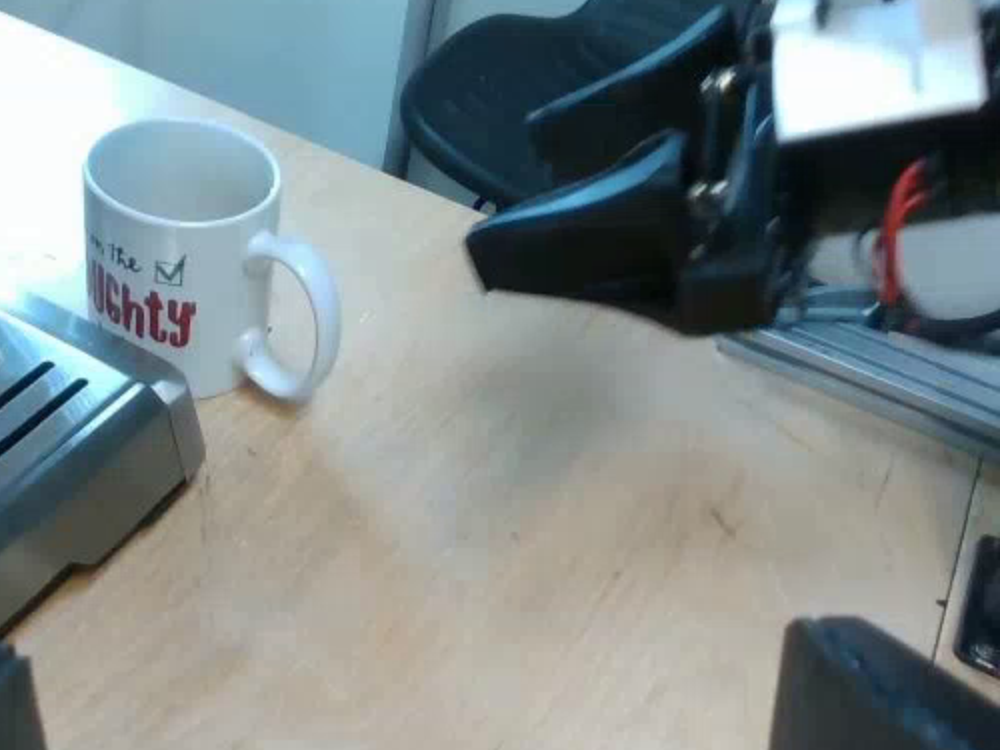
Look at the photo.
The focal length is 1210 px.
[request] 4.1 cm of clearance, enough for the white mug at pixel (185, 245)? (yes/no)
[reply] No
